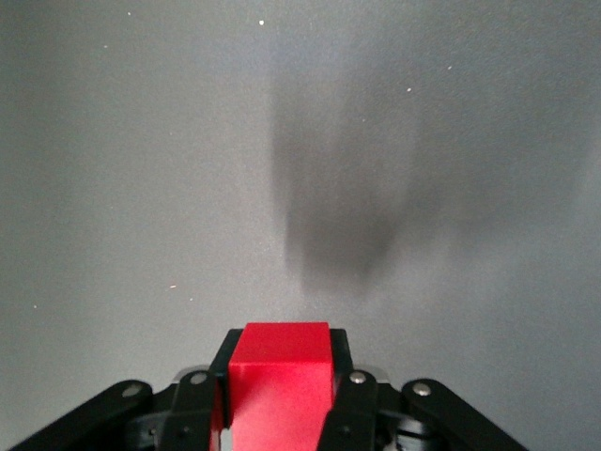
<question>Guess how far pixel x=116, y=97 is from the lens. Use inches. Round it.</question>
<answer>7 inches</answer>
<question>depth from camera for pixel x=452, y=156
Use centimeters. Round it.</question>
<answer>16 centimeters</answer>
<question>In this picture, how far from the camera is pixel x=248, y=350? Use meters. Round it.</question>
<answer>0.13 meters</answer>
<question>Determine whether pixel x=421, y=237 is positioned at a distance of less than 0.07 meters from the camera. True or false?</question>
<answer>false</answer>
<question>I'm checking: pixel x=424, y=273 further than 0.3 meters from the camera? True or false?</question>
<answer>false</answer>
